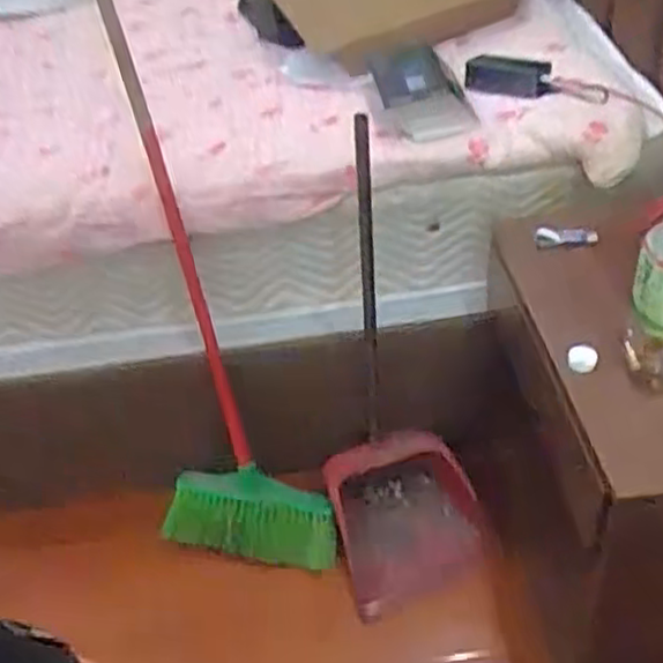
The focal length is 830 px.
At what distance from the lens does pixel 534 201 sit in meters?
1.260

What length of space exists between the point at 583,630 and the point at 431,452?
0.332m

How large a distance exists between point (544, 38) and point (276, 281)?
2.062ft

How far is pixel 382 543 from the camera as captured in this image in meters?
1.320

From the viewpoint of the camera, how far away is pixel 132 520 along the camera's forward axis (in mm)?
1369

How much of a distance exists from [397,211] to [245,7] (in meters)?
0.718

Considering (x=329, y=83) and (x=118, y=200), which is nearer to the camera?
(x=118, y=200)

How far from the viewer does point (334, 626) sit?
4.258 feet

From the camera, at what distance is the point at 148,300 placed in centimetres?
127.4

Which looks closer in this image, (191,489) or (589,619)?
(589,619)

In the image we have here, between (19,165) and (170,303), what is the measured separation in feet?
1.306

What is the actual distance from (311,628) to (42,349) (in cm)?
60.7

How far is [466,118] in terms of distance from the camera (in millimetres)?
1243

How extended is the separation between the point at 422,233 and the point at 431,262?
5.9 centimetres

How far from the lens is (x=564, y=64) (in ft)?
4.696

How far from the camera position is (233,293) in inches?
52.84

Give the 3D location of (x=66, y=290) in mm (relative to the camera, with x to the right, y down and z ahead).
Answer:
(-402, -62, 1255)

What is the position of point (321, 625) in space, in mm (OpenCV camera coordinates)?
(-15, 459, 1300)

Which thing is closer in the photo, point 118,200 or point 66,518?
point 118,200

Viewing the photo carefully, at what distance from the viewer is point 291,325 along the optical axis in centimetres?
135.8

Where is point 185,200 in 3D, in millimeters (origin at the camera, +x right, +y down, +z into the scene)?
(-220, -197, 1250)
